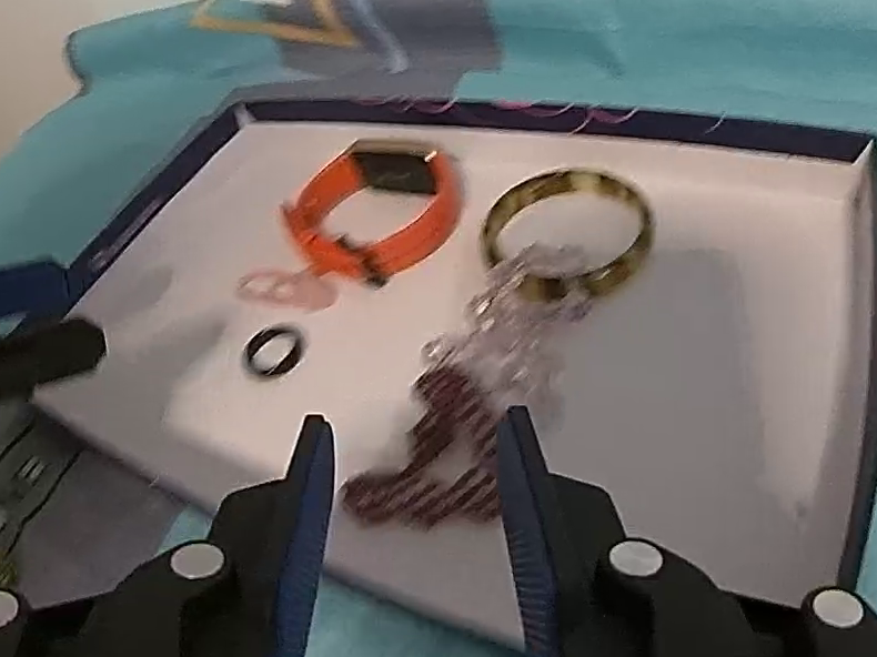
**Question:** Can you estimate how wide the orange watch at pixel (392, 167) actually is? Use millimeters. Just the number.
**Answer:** 67

